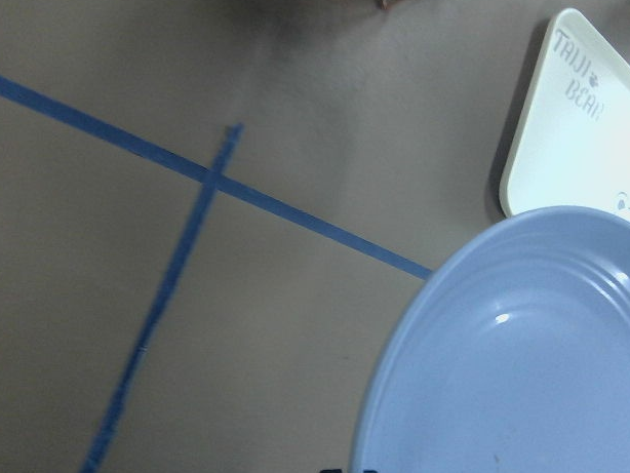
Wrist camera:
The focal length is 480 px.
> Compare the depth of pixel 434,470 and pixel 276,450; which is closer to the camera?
Pixel 434,470
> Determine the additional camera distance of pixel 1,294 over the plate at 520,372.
2.0 inches
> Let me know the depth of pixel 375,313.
14.5 inches
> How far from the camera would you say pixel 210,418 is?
12.0 inches
